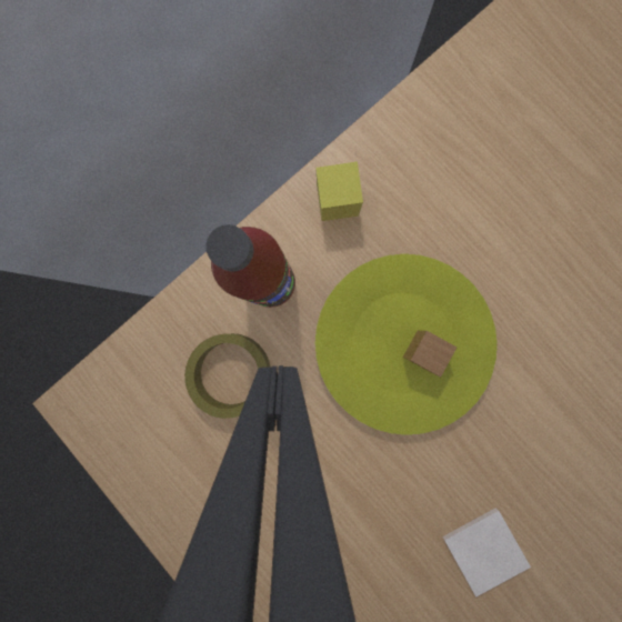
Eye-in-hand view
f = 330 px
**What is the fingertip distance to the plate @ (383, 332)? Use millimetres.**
292 mm

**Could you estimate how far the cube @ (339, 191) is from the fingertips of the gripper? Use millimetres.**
291 mm

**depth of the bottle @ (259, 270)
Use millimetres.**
258 mm

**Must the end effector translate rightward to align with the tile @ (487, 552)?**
yep

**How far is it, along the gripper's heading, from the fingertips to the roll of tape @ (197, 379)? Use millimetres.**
193 mm

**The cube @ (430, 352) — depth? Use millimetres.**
365 mm

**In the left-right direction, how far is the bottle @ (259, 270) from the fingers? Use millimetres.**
left 23 mm

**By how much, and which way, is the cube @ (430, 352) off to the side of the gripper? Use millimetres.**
right 148 mm

